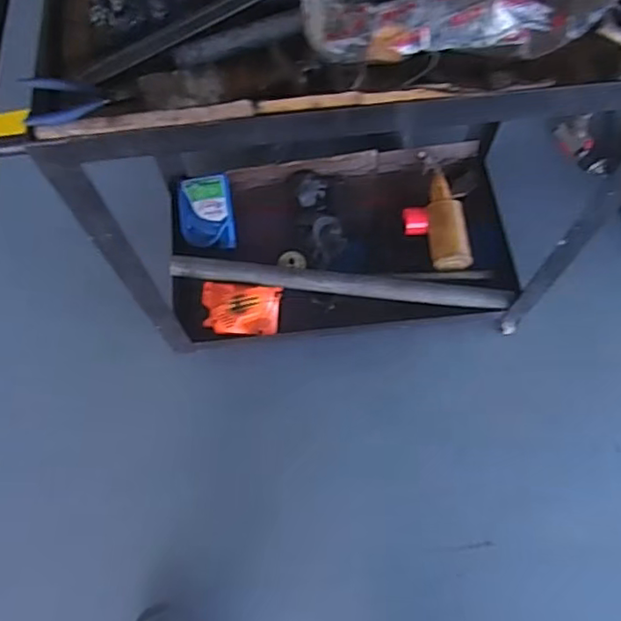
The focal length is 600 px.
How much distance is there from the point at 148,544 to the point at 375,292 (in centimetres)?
80.6

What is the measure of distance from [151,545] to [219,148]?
989mm

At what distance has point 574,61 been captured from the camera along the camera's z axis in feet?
2.405

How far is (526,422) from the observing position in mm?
2096

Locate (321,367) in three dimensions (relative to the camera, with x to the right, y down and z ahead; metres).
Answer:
(0.024, 0.136, 1.489)

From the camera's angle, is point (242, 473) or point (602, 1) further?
point (242, 473)

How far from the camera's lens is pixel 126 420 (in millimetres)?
1521

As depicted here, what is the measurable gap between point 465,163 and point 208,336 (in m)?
0.789

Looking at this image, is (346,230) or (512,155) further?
(512,155)

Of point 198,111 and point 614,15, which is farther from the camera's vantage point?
point 614,15

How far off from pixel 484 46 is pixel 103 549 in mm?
1377

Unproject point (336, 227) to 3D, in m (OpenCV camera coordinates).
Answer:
(0.064, -0.207, 1.479)

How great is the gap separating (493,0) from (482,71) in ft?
0.274

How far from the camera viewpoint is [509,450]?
2.128 meters

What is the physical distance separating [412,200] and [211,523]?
91.2cm

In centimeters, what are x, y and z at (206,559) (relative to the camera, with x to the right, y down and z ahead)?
(-24.3, 57.4, 144.5)

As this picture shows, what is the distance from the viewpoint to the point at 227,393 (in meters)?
1.495

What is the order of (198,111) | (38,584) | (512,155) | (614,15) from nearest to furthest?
1. (198,111)
2. (614,15)
3. (38,584)
4. (512,155)

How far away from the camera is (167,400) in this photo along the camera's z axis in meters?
1.508

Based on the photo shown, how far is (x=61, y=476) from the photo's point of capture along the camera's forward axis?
1.513 meters

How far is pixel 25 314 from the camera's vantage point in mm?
1564

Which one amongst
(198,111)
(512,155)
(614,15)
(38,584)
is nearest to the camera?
(198,111)

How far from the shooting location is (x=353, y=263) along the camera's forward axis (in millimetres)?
1447
